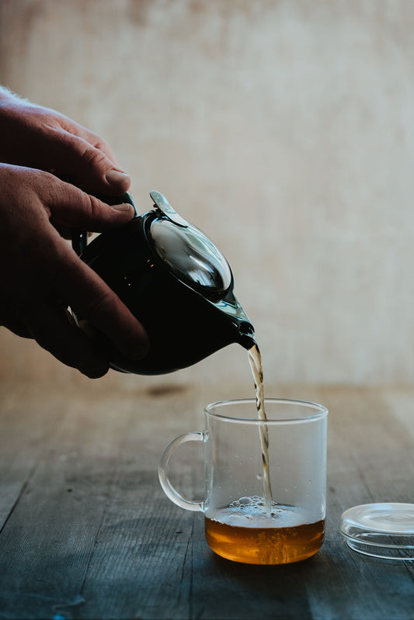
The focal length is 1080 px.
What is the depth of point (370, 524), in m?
0.755
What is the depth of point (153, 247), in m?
0.726
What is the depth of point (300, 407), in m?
0.753
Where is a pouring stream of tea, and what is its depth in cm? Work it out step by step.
Pixel: (261, 413)
Endpoints: (255, 344), (270, 516)
Span in pixels = √((270 - 255)² + (516 - 344)²) = 173 px
Physical span ≈ 11.9 cm
Distance = focal length · physical span / span in pixels = 1080 · 11.9 / 173 = 74.3 cm
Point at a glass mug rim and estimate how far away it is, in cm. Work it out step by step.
Pixel: (269, 420)
Endpoints: (204, 411), (327, 413)
Span in pixels = √((327 - 204)² + (413 - 411)²) = 123 px
Physical span ≈ 8.3 cm
Distance = focal length · physical span / span in pixels = 1080 · 8.3 / 123 = 72.9 cm
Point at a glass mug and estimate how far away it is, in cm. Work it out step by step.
Pixel: (250, 476)
Endpoints: (253, 400), (266, 562)
Span in pixels = √((266 - 253)² + (562 - 400)²) = 163 px
Physical span ≈ 10.9 cm
Distance = focal length · physical span / span in pixels = 1080 · 10.9 / 163 = 72.2 cm
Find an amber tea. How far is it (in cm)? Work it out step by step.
Pixel: (262, 533)
Endpoints: (205, 530), (323, 538)
Span in pixels = √((323 - 205)² + (538 - 530)²) = 118 px
Physical span ≈ 7.7 cm
Distance = focal length · physical span / span in pixels = 1080 · 7.7 / 118 = 70.5 cm
